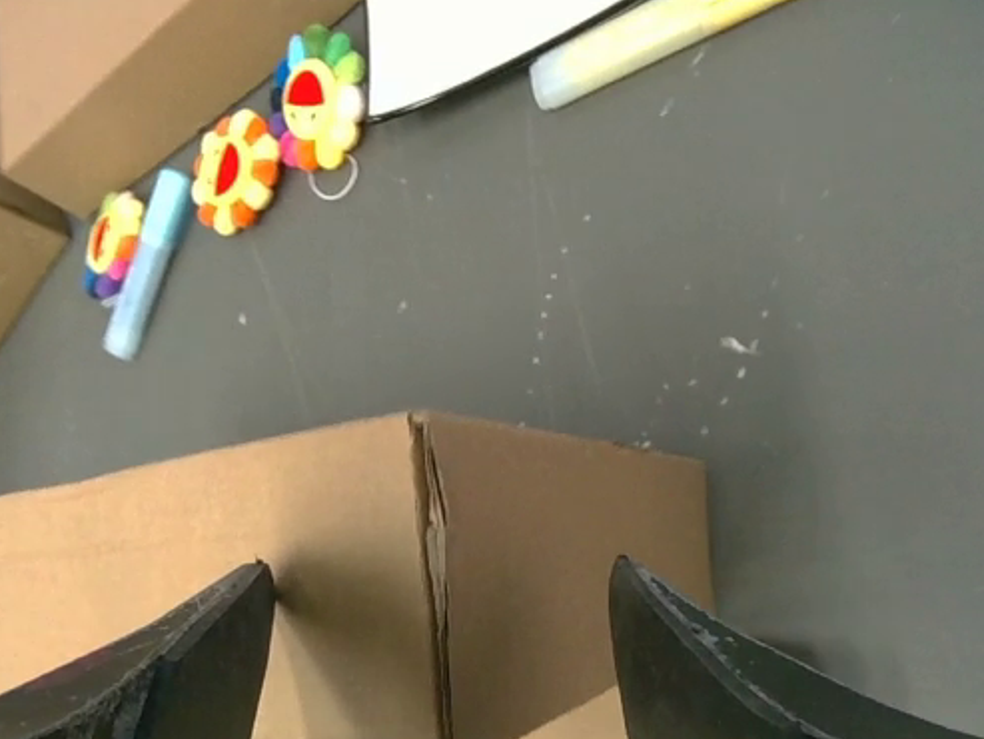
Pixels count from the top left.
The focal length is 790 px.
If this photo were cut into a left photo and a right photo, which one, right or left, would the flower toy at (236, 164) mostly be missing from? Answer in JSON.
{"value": "right"}
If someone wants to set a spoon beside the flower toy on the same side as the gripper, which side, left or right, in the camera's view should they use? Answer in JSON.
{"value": "right"}
